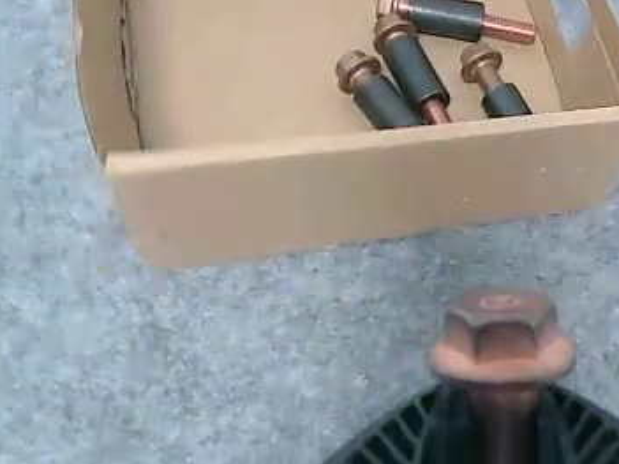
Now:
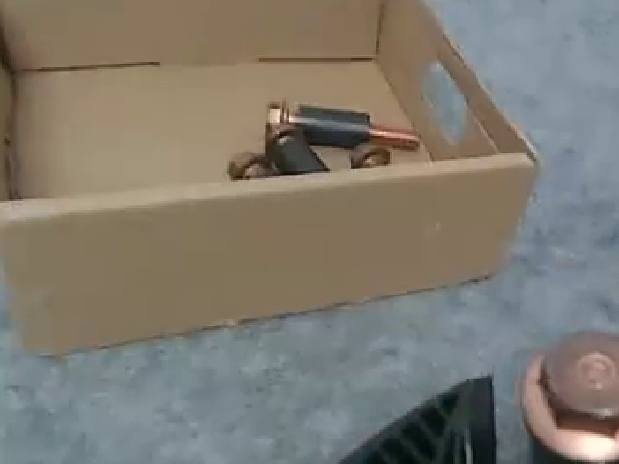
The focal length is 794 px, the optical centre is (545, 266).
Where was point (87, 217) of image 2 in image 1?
[193, 168]
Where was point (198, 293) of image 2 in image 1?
[301, 223]
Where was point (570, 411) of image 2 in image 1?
moved
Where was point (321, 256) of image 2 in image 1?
[421, 193]
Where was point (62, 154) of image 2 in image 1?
[176, 36]
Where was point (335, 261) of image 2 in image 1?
[435, 197]
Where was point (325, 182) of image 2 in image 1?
[427, 134]
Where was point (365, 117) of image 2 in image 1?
[480, 6]
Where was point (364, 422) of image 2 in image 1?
hidden
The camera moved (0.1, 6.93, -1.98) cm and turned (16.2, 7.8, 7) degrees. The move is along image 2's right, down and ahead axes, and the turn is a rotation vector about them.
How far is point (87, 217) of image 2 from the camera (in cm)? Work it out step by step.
In image 1: (193, 168)
Lens distortion: small
Without the rotation = (193, 168) rotated by (-16.2, -7.8, -7) degrees = (52, 450)
Shift in y = 450 - 217 = 233 px
Pixels from centre = 450 - 266 = 184 px
Depth = (focal length · move down - pixels from centre · move ahead) / shift = (794 · 6.93 - 184 · (-1.98)) / 233 = (5502.42 - (-364.32)) / 233 = 5866.74 / 233 = 25.2 cm
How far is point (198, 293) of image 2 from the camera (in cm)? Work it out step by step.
In image 1: (301, 223)
Lens distortion: small
Without the rotation = (301, 223) rotated by (-16.2, -7.8, -7) degrees = (177, 495)
Shift in y = 495 - 293 = 202 px
Pixels from centre = 495 - 266 = 229 px
Depth = (focal length · move down - pixels from centre · move ahead) / shift = (794 · 6.93 - 229 · (-1.98)) / 202 = (5502.42 - (-453.42)) / 202 = 5955.84 / 202 = 29.5 cm
